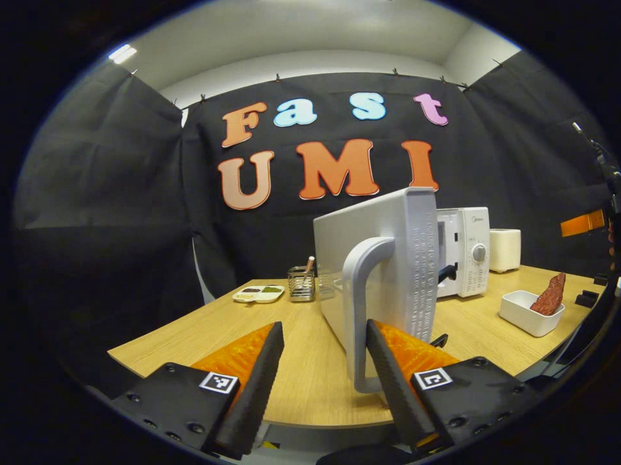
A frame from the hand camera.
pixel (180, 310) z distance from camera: 0.84 meters
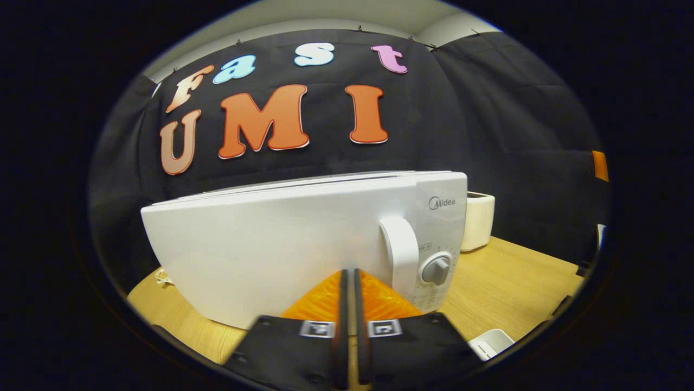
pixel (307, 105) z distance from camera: 0.58 meters
